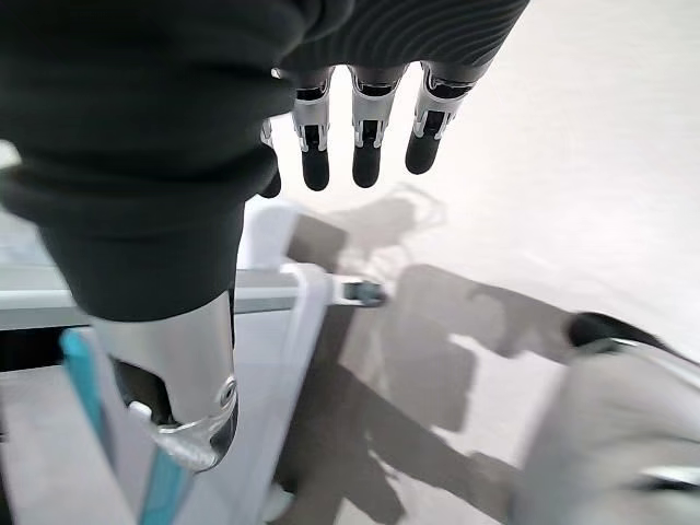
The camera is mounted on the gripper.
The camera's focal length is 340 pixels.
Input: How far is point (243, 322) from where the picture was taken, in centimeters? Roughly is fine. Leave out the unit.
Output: 53
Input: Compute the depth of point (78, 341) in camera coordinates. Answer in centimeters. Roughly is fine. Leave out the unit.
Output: 36
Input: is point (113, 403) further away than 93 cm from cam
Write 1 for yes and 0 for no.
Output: 0
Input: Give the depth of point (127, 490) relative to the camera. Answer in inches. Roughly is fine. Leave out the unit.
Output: 19
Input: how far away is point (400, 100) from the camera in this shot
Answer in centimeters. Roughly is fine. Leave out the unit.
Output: 81
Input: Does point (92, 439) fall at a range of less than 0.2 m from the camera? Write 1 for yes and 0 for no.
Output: 0
